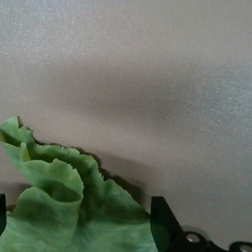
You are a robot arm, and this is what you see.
How far does the lettuce at pixel 72,213 sit from the gripper fingertips? 24 millimeters
